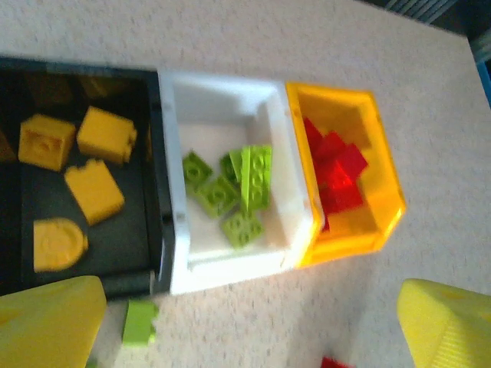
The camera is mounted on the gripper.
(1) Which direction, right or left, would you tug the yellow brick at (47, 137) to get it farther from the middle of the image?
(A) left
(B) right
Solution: A
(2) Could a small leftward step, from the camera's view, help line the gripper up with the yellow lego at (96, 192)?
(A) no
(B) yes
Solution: B
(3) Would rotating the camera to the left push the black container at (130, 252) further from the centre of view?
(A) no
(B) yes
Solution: A
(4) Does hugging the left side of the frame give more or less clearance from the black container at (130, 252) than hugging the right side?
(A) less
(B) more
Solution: A
